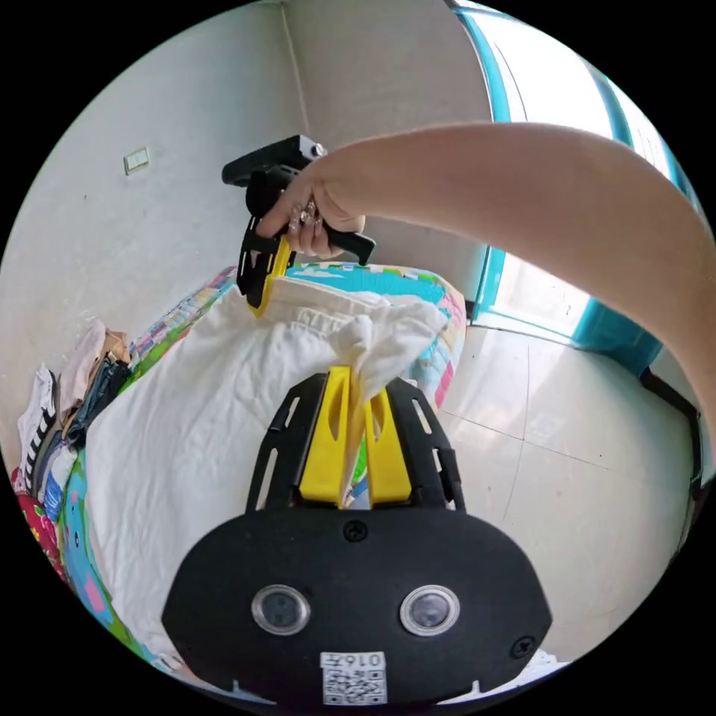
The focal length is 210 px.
Query: I'd like to know which is nearer the camera: pixel 355,283 or pixel 440,368.
Result: pixel 440,368
Query: distance pixel 355,283 and pixel 440,368
In cm, please.
Result: roughly 37.2 cm
